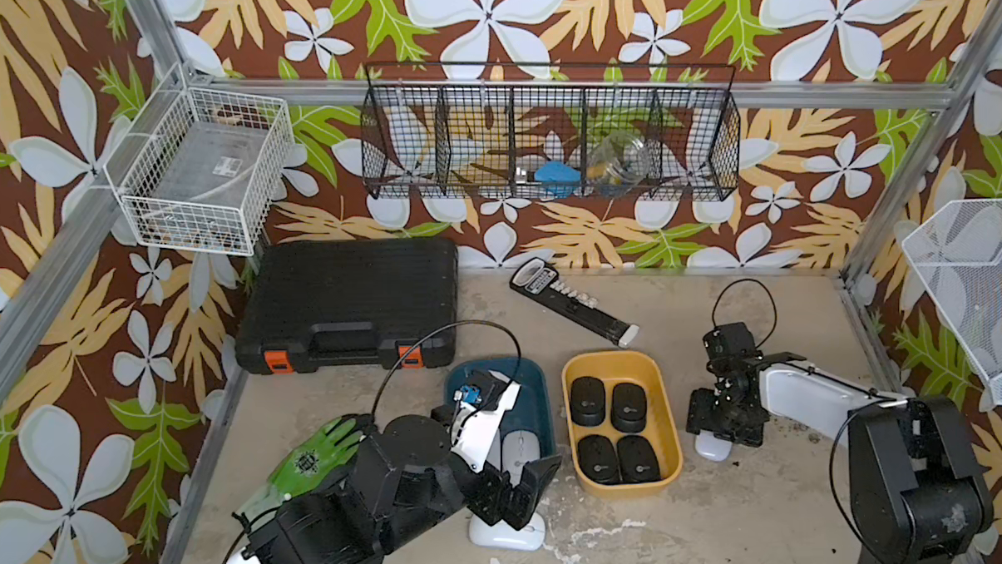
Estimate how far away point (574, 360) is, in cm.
101.1
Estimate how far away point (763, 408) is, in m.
0.729
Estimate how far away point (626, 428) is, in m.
0.992
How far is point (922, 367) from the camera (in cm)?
105.8
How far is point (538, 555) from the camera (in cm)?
87.7
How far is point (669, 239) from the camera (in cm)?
120.7
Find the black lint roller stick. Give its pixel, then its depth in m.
(534, 276), 1.209 m
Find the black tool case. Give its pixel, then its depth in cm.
(311, 301), 108.0 cm
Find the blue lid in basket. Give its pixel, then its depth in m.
(558, 179), 0.956 m
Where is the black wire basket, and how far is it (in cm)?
(442, 131), 97.8 cm
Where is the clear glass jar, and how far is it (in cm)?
(616, 155), 100.4 cm
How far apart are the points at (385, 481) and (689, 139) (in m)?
0.803
